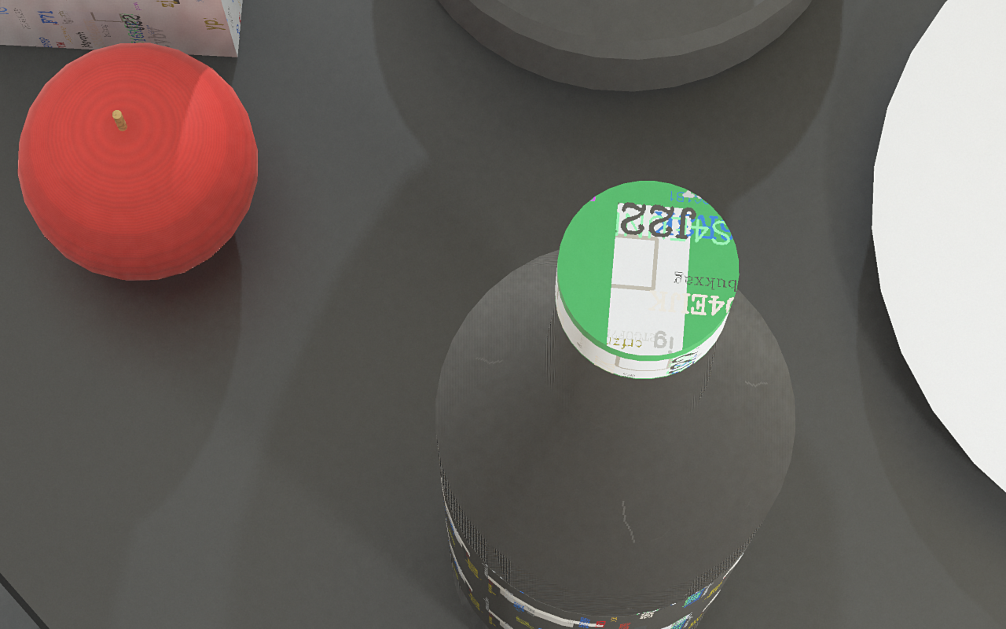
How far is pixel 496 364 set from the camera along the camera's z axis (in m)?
0.487

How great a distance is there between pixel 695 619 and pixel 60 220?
205 millimetres

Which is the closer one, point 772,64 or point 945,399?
point 945,399

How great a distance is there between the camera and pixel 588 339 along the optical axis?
1.325 feet

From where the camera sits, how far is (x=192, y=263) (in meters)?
0.685

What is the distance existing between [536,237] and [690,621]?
150mm

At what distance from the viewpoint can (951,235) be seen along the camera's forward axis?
0.705 meters

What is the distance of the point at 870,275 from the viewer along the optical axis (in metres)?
0.715

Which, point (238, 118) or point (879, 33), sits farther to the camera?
point (879, 33)

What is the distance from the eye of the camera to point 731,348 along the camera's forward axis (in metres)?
0.479

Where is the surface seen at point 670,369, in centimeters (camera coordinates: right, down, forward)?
(2.8, 0.9, 41.2)

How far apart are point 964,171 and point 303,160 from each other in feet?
0.636

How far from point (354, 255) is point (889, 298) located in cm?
15.6

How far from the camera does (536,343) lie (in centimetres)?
47.0

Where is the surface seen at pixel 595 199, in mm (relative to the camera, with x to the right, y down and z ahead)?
(15, -19, 406)

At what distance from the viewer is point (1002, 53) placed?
0.718m

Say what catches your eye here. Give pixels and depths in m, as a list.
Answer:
- bottle [612, 424]: 0.451 m

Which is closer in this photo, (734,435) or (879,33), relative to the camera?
(734,435)
